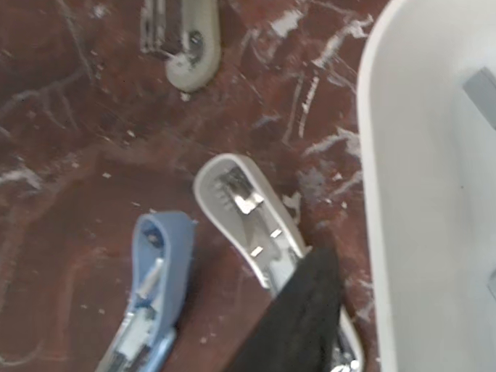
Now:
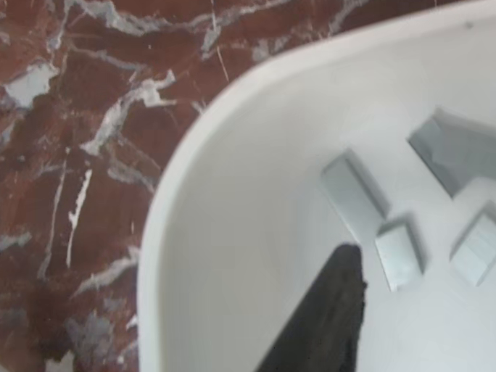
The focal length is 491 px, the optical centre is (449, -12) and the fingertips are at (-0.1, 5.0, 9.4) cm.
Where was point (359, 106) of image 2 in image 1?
[489, 28]
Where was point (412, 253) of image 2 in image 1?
out of view
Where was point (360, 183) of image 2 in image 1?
[495, 88]
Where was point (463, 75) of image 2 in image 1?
out of view
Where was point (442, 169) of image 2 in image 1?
out of view
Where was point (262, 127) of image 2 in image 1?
[422, 29]
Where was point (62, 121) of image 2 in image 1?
[302, 45]
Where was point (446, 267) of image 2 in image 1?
out of view
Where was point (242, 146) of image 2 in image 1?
[409, 45]
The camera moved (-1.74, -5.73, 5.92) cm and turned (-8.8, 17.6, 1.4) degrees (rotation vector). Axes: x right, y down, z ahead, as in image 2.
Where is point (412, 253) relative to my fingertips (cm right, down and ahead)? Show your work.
In image 1: out of view, so can't triangulate
Estimated depth: about 17.4 cm
Right of the camera: about -1.3 cm
Down from the camera: about 8.8 cm
From the fingertips = (right, down, depth) - fingertips = (-1.3, 8.8, 17.4) - (-0.1, 5.0, 9.4) = (-1.2, 3.8, 8.0) cm
Between the fingers? no
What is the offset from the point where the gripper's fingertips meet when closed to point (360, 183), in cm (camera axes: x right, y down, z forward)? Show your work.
In image 1: (495, 88)
Lens distortion: small
Without the rotation = (495, 88) rotated by (8.8, -17.6, -1.4) degrees = (344, 12)
Disparity in y = 12 - 183 = -171 px
Pixels from centre = 12 - (-12) = 24 px
Depth = (focal length * move down - pixels from centre * move ahead) / disparity = (491 * (-5.73) - 24 * 5.92) / (-171) = (-2813.43 - 142.08) / (-171) = -2955.51 / (-171) = 17.3 cm
Right of the camera: about -3.1 cm
Down from the camera: about 6.5 cm
From the fingertips = (right, down, depth) - fingertips = (-3.1, 6.5, 17.3) - (-0.1, 5.0, 9.4) = (-3.0, 1.5, 7.9) cm
Between the fingers? no
